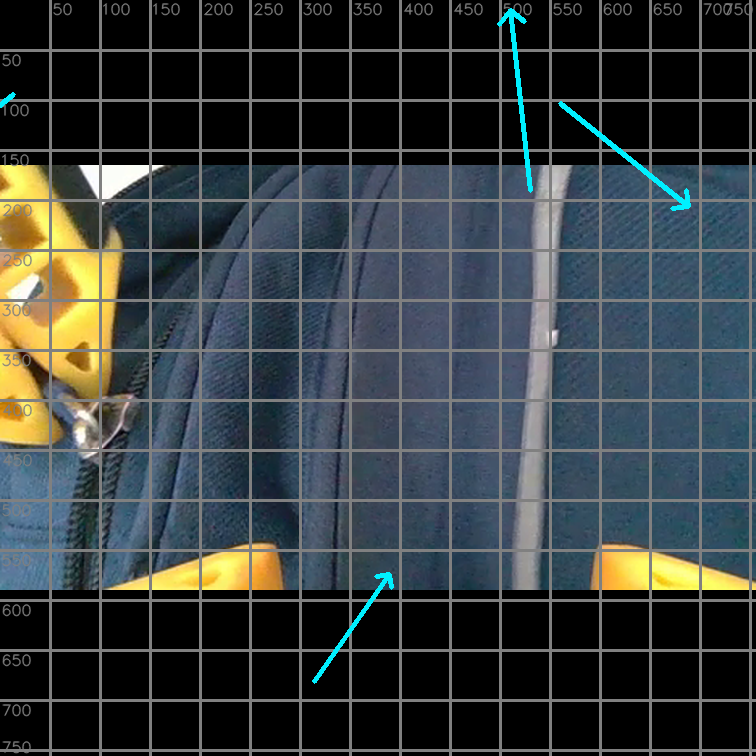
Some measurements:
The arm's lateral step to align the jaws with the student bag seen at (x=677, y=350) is seven centimetres right.
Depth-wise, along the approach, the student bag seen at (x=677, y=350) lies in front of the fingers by nine centimetres.
